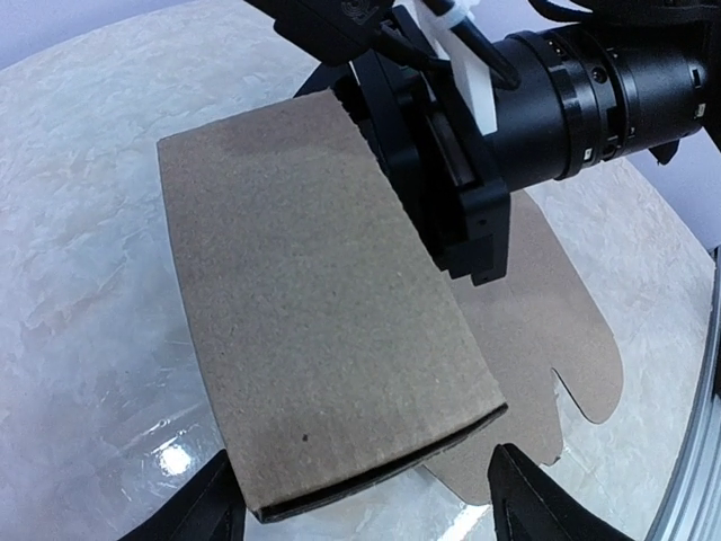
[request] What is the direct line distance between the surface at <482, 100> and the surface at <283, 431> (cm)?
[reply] about 9.5 cm
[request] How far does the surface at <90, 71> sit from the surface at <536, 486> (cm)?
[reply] about 42.9 cm
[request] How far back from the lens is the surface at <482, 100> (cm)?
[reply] about 9.8 cm
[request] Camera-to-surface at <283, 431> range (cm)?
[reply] about 7.4 cm
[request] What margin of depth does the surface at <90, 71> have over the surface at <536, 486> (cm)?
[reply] about 21.2 cm
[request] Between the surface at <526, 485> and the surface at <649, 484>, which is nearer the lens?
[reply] the surface at <526, 485>
